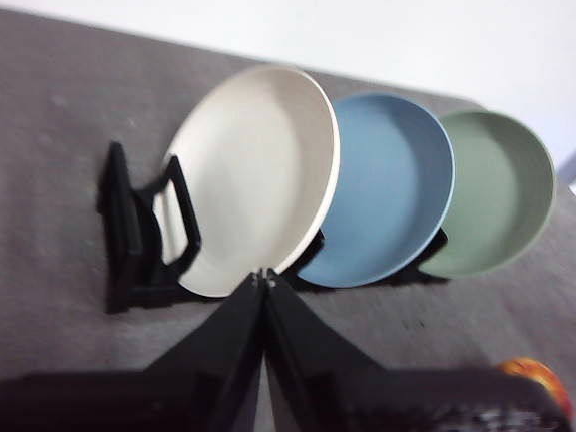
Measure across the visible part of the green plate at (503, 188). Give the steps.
Real size ~ 17.6 cm
Edges: (481, 272), (503, 116)
Size in the image = sqrt((503 - 481)**2 + (272 - 116)**2) = 158 px
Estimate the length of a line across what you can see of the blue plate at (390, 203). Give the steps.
Real size ~ 18.0 cm
Edges: (365, 282), (402, 100)
Size in the image = sqrt((402 - 365)**2 + (282 - 100)**2) = 186 px
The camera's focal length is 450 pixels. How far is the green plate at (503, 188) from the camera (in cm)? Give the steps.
Distance = focal length * real size / size in the image = 450 * 17.6 / 158 = 50.1 cm
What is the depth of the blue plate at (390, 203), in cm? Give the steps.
Distance = focal length * real size / size in the image = 450 * 18.0 / 186 = 43.5 cm
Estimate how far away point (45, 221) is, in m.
0.403
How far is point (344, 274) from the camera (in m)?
0.420
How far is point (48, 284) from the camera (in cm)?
36.2
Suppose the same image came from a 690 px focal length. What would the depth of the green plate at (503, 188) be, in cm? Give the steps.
Distance = focal length * real size / size in the image = 690 * 17.6 / 158 = 76.9 cm
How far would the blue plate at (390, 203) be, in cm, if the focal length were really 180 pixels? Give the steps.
Distance = focal length * real size / size in the image = 180 * 18.0 / 186 = 17.4 cm
